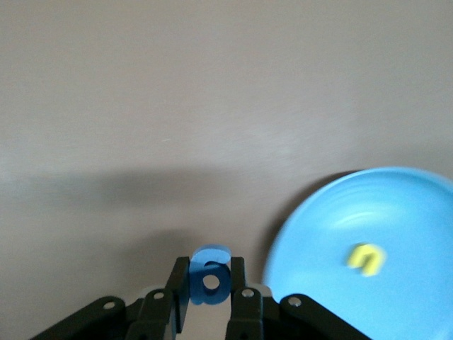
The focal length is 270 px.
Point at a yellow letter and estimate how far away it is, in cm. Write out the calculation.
Position in the image: (364, 259)
Endpoints: (359, 270), (374, 244)
Size in pixels = sqrt((374 - 359)**2 + (270 - 244)**2) = 30 px
Actual size ~ 2.6 cm
Distance = focal length * actual size / size in pixels = 270 * 2.6 / 30 = 23.4 cm
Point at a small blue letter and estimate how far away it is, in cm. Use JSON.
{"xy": [209, 273], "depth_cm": 14.5}
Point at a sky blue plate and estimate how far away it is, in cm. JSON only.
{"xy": [396, 212], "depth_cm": 23.3}
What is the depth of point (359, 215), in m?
0.233
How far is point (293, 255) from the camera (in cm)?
22.9
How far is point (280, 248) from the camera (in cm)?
22.2
